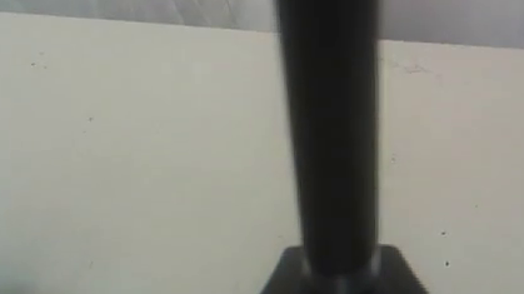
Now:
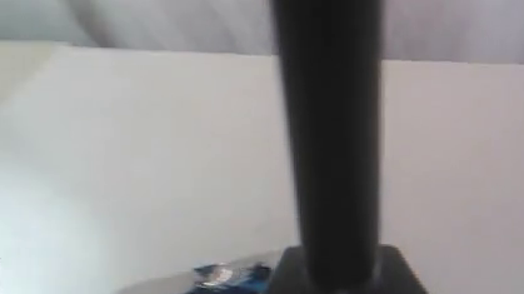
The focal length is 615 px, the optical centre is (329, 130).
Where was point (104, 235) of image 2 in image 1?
out of view
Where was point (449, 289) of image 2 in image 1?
[172, 290]
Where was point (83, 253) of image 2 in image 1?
out of view
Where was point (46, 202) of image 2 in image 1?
out of view
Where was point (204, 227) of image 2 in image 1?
out of view
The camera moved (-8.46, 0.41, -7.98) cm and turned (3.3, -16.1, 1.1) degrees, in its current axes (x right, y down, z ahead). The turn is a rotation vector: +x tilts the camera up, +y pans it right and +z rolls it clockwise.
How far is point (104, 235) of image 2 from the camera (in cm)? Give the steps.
In image 1: out of view, so can't triangulate
Depth by eye ≈ 77.7 cm
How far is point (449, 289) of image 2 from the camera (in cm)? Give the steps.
In image 1: (172, 290)
Lens distortion: small
With the camera's turn undone = (172, 290) rotated by (-3.3, 16.1, -1.1) degrees = (350, 324)
Disparity in x = 350 - 449 = -99 px
Pixels from centre = 350 - 329 = 21 px
Depth = (focal length × move right - pixels from centre × move ahead) / disparity = (615 × (-8.46) - 21 × (-7.98)) / (-99) = (-5202.9 - (-167.58)) / (-99) = -5035.32 / (-99) = 50.9 cm
